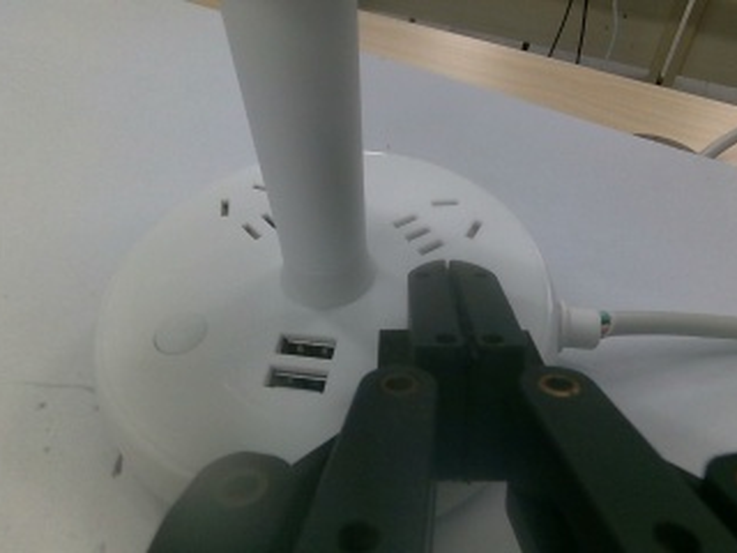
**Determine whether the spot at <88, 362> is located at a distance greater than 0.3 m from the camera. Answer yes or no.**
no

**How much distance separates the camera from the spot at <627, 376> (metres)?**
about 0.137 m

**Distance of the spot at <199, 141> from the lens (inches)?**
about 9.0 in

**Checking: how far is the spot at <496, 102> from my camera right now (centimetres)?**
about 24.5 cm

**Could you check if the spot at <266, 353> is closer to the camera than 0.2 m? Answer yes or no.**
yes

